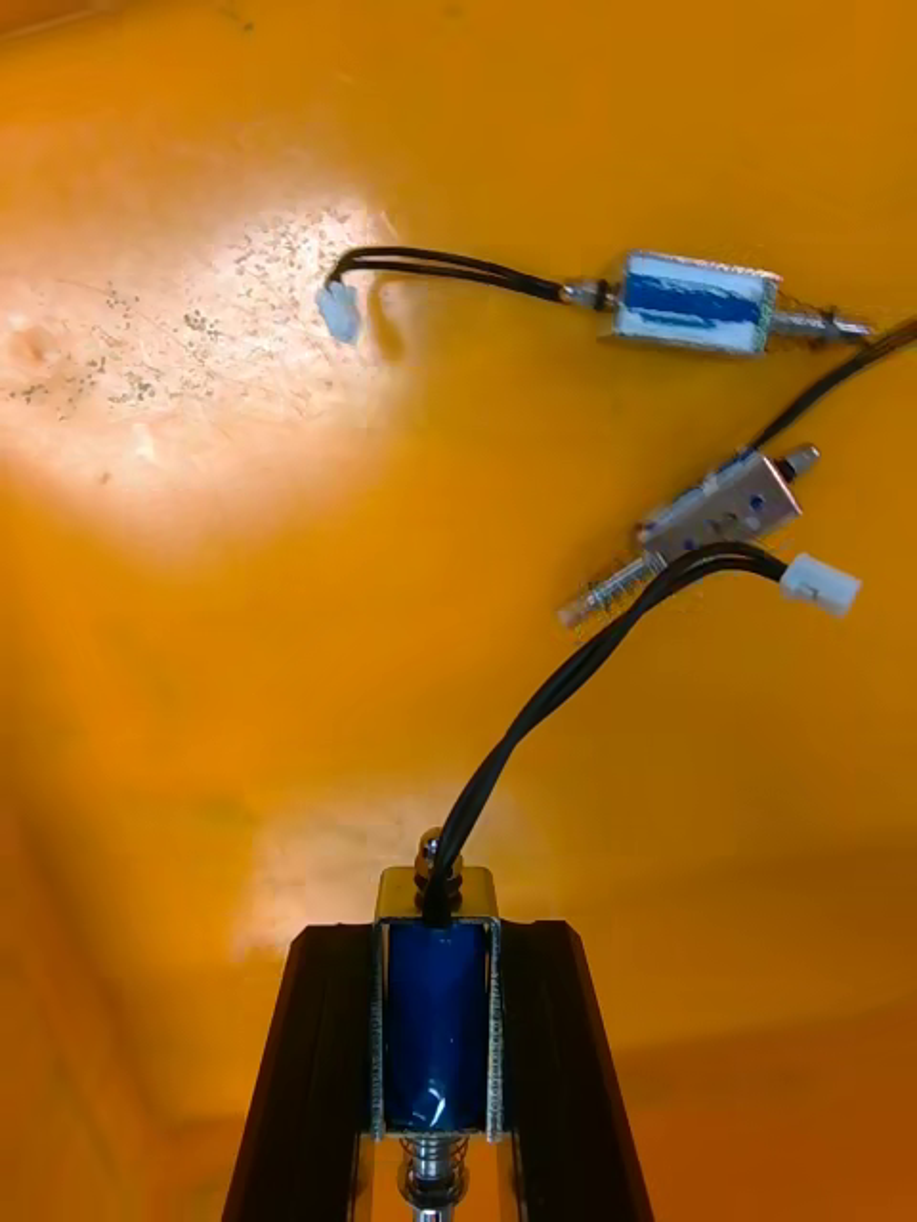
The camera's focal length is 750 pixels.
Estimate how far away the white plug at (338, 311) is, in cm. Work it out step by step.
Physical size: about 1.2 cm
Edge pixels: (333, 281), (343, 341)
Apparent size = sqrt((343 - 333)^2 + (341 - 281)^2) = 61 px
Depth = focal length * physical size / apparent size = 750 * 1.2 / 61 = 14.8 cm
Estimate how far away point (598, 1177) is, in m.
0.064
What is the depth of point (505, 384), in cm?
15.9
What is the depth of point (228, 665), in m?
0.177
